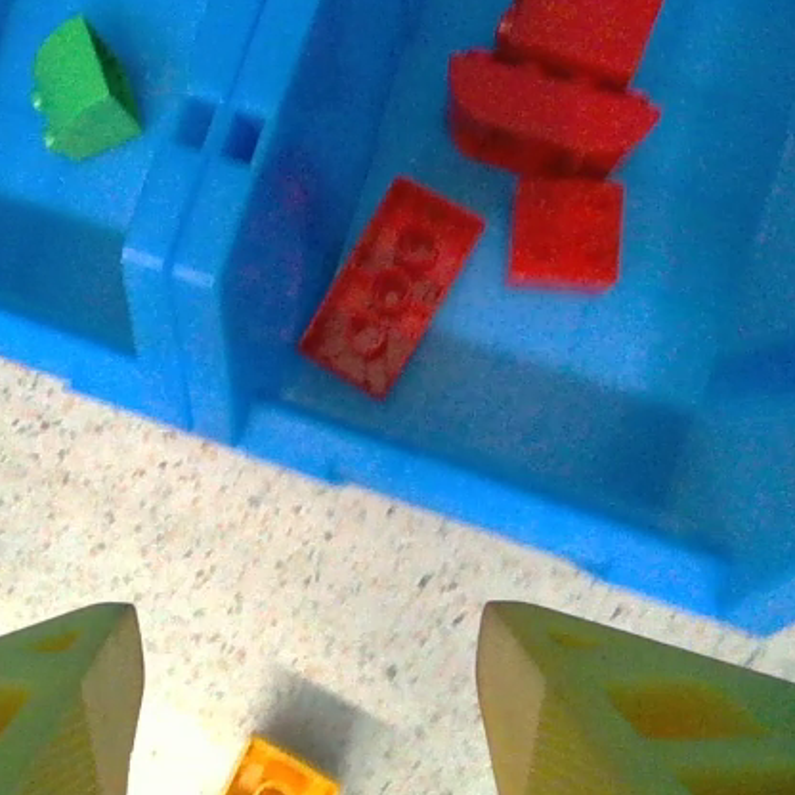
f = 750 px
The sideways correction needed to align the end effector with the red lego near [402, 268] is 3.1 centimeters to the right.
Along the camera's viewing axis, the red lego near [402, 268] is 23.4 centimeters out.
